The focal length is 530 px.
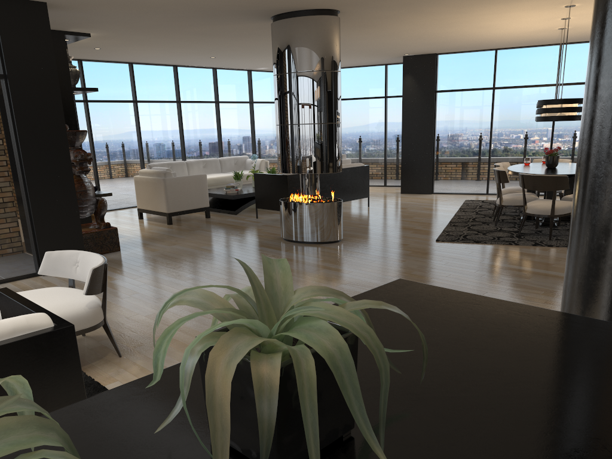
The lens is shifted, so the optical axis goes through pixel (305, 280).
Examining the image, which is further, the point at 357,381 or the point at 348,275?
the point at 348,275

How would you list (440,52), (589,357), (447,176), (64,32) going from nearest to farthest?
(589,357)
(64,32)
(440,52)
(447,176)

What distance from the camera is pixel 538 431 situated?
2.30 ft

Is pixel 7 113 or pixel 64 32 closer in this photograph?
pixel 7 113

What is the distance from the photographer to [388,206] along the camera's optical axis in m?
9.64

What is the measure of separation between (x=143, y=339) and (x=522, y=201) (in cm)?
549

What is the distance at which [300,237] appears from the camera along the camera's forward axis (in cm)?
682

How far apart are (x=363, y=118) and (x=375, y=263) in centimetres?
762

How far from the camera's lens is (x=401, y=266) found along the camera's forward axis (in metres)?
5.59

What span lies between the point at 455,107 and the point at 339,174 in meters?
3.31

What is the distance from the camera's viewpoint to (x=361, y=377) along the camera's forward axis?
2.85 ft

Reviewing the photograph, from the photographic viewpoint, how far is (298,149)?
6497mm

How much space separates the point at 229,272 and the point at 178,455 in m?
4.96

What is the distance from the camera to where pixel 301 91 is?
628 cm

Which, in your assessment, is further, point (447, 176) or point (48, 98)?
point (447, 176)

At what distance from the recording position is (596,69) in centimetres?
184

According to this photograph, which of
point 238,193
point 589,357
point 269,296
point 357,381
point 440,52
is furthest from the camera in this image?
point 440,52

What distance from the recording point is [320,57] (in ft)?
20.1

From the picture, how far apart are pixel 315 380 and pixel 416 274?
191 inches

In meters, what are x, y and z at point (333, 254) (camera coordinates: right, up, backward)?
(0.33, 0.30, -6.23)

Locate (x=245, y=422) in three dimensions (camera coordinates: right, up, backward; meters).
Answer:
(-0.07, -0.17, -0.64)

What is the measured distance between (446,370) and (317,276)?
447 cm

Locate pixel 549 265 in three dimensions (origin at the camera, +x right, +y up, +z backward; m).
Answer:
(2.51, 0.15, -5.44)
